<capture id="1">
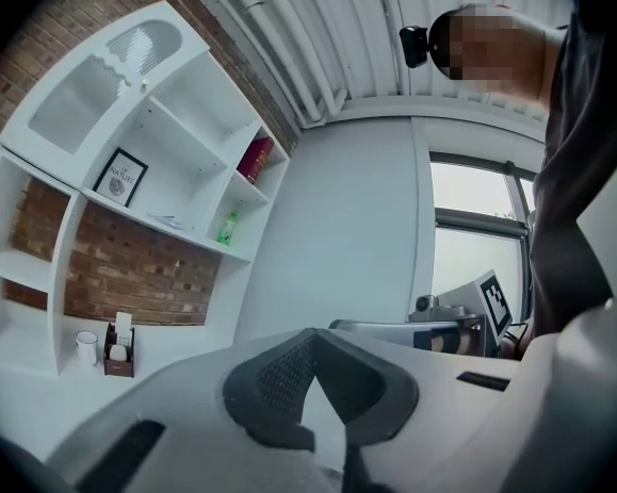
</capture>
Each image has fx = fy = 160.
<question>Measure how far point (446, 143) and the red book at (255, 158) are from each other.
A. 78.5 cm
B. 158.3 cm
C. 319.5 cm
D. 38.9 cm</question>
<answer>B. 158.3 cm</answer>
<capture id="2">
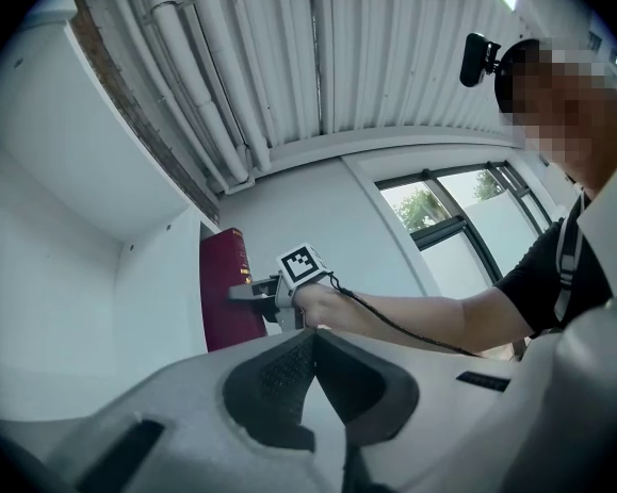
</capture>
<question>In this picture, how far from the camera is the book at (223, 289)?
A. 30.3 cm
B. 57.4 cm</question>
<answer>A. 30.3 cm</answer>
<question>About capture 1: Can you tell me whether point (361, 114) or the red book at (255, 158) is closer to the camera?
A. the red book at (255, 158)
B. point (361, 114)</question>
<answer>A. the red book at (255, 158)</answer>
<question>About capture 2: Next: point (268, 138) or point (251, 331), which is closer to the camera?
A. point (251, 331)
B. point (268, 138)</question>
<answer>A. point (251, 331)</answer>
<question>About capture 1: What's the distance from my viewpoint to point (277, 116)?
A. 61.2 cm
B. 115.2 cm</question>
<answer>B. 115.2 cm</answer>
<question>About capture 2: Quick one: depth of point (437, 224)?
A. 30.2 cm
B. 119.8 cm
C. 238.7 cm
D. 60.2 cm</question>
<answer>B. 119.8 cm</answer>
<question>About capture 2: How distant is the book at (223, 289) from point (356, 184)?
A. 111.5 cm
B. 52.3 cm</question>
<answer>A. 111.5 cm</answer>
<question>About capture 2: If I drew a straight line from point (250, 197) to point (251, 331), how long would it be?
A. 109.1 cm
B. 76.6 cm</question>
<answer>A. 109.1 cm</answer>
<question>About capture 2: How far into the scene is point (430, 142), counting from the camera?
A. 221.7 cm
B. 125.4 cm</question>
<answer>B. 125.4 cm</answer>
